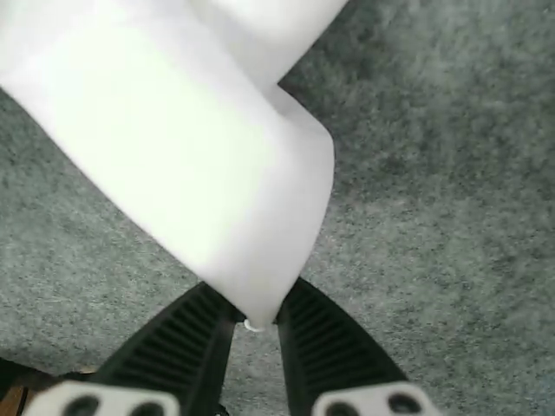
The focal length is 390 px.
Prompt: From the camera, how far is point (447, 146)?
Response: About 14.4 cm from the camera.

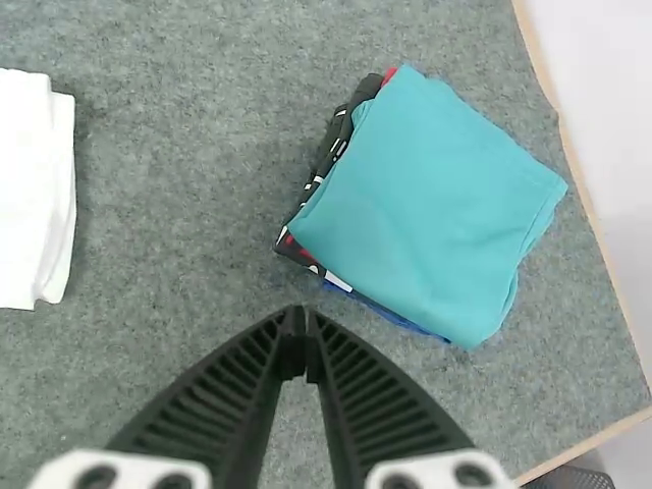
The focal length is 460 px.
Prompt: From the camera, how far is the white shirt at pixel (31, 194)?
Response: About 27.7 cm from the camera.

